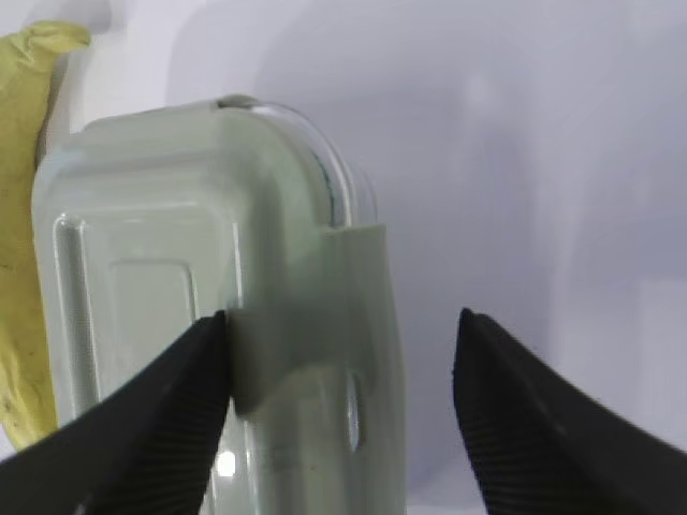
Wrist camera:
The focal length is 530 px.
- Along the viewing direction, how far away is the lid at x=161, y=299?
- Depth: 129 mm.
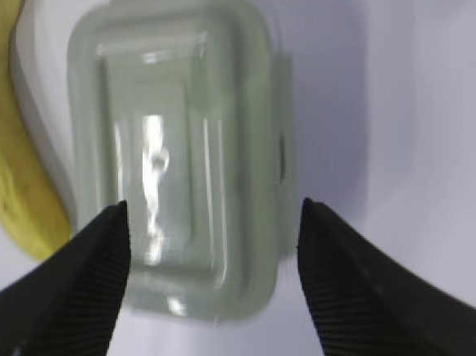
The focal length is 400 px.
- Along the viewing direction, how far away is the lunch box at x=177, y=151?
- Depth: 176 mm.
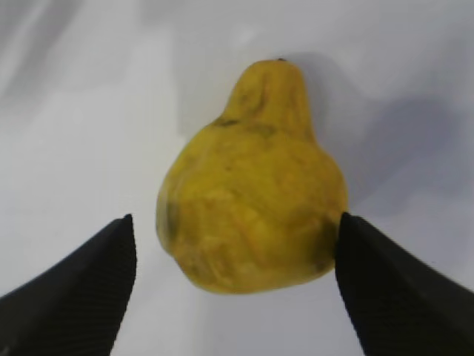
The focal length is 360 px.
- Along the viewing direction, how far away is the fruit at x=252, y=193?
- Depth: 105 mm.
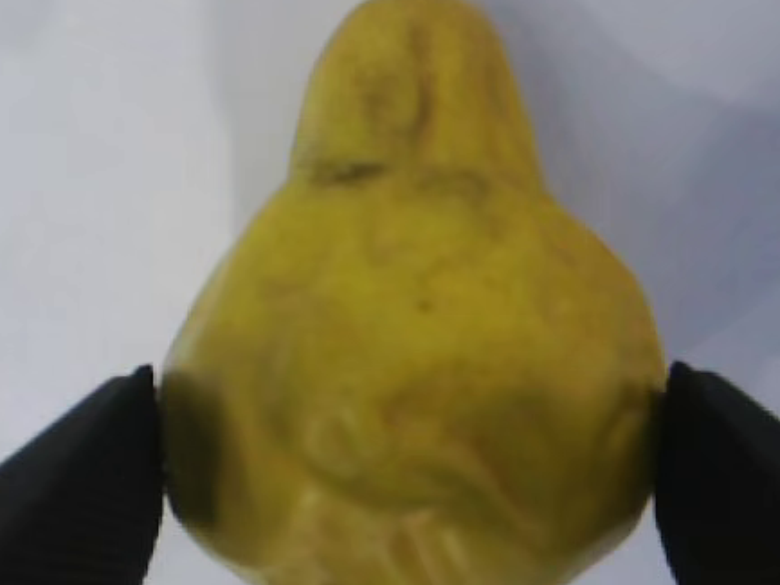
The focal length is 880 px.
- Along the viewing direction, how far away is the fruit at x=413, y=369?
- Depth: 99 mm.
